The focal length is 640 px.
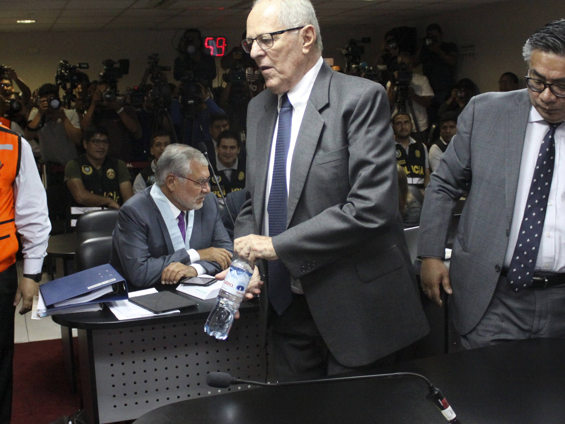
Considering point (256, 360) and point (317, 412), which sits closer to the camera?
point (317, 412)

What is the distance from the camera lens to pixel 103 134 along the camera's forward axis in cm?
533

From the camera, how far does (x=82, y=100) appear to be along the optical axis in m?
6.42

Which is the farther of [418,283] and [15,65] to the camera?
[15,65]

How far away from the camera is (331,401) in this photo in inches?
52.1

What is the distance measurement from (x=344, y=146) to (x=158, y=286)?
1274 mm

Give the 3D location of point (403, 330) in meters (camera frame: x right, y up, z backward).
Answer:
(0.30, -0.29, -1.57)

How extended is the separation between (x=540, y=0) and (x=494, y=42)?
88 cm

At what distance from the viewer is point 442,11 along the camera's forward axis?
27.2 feet

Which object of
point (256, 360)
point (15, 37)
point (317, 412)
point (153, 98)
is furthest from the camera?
point (15, 37)

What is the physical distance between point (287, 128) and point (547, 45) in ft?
2.27

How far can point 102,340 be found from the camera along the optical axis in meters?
2.20

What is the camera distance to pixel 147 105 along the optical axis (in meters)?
6.05

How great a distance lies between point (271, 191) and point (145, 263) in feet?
3.70

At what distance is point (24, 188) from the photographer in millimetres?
2389

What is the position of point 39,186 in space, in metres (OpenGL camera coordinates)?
(-0.92, 0.10, -2.44)

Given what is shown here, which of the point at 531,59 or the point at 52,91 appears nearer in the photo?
the point at 531,59

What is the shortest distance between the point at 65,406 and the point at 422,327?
210 cm

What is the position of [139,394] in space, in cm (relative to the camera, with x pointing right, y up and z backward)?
(-50, -64, -226)

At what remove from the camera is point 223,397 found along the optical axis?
4.49ft

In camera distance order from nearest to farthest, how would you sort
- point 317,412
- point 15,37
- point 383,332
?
point 317,412, point 383,332, point 15,37

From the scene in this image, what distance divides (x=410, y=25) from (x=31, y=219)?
308 inches

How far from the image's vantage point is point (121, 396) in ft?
7.34
